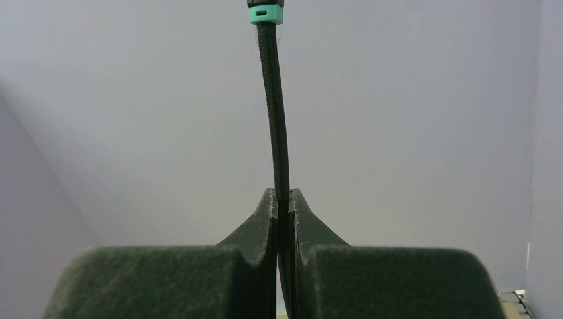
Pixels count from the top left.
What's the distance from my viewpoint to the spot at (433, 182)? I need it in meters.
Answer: 0.656 m
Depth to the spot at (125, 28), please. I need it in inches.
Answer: 23.4 in
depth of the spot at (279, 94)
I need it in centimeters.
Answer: 11.2 cm
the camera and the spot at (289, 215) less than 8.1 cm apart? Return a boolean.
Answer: false
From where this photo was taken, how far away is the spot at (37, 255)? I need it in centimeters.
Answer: 75.3 cm
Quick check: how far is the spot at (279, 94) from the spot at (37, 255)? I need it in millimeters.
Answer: 956 mm
